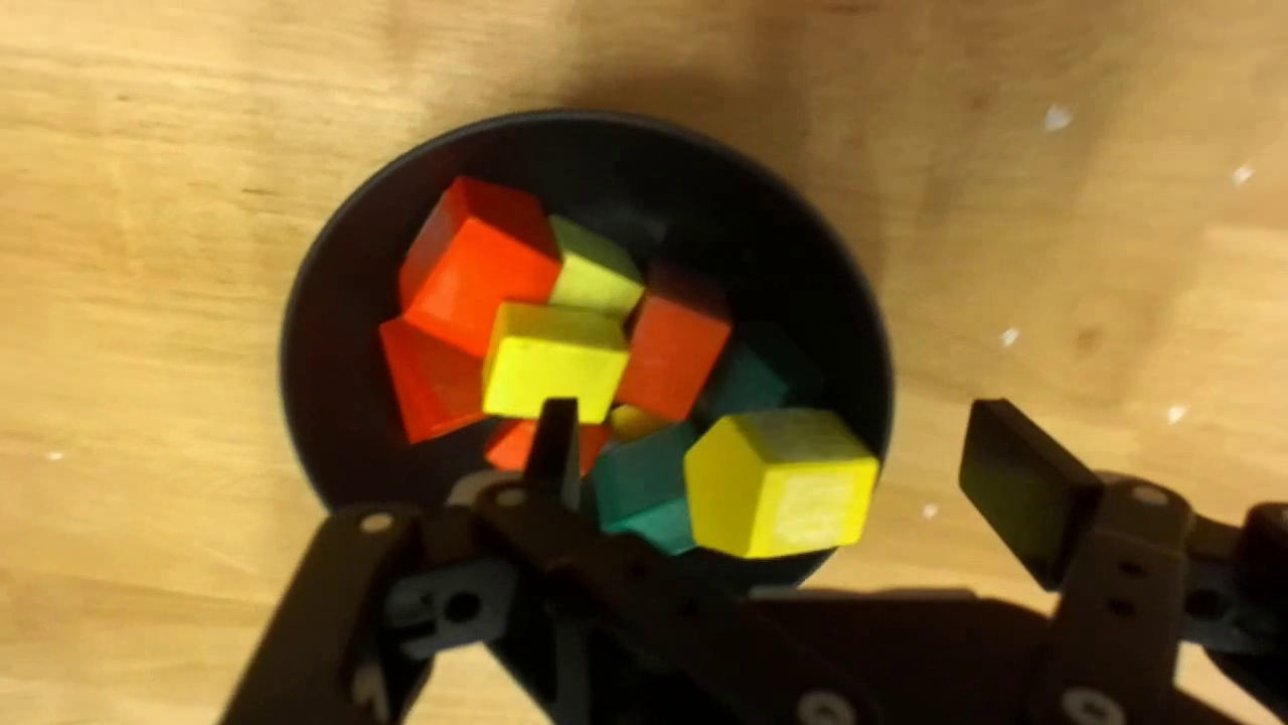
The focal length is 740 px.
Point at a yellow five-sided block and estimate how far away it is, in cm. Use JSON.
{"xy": [780, 466], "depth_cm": 18.7}
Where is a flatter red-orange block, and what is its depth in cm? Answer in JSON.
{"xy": [480, 263], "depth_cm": 20.8}
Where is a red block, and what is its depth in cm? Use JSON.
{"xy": [436, 374], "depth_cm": 22.9}
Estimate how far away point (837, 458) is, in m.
0.20
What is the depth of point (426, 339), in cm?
23.6
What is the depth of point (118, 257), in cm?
26.2
